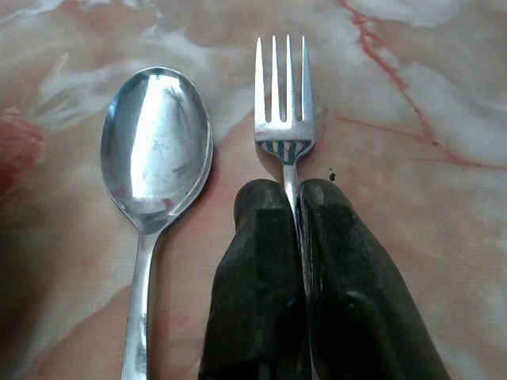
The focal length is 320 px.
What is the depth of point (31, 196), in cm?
11.5
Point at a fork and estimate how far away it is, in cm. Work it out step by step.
Location: (287, 138)
Edges: (254, 130), (314, 130)
Size in pixels = 314 - 254 = 60 px
Real size ≈ 2.3 cm
Depth = focal length * real size / size in pixels = 320 * 2.3 / 60 = 12.3 cm
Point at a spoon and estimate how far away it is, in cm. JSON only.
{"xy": [157, 136], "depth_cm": 10.4}
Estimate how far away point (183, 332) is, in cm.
8.8
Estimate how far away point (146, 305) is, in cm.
8.4
